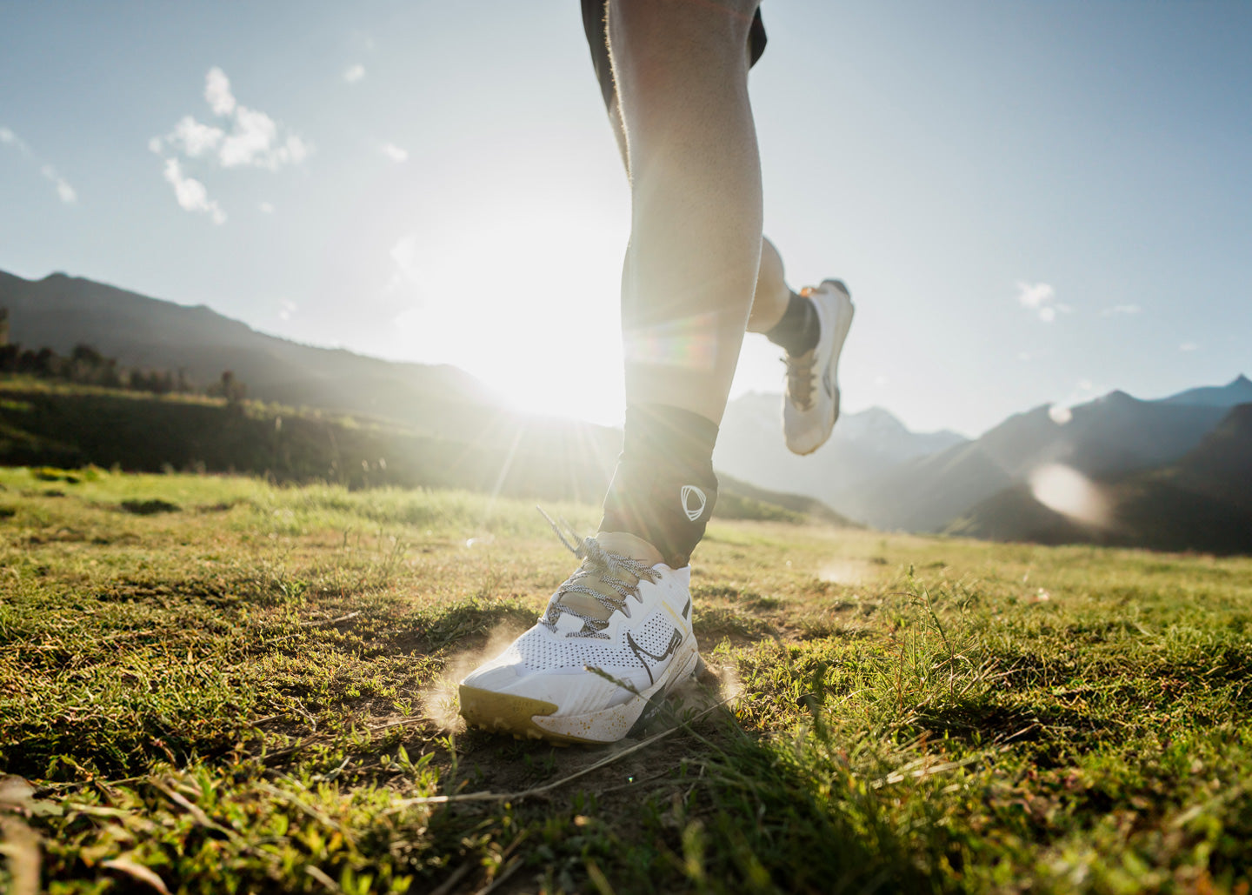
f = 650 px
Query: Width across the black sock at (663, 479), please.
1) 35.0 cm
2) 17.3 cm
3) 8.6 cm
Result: 3
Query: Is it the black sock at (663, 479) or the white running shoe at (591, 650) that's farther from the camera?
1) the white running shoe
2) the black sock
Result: 2
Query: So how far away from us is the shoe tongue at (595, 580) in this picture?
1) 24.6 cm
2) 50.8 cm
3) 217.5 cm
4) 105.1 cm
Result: 2
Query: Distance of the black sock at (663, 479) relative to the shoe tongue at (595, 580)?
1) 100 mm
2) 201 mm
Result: 1
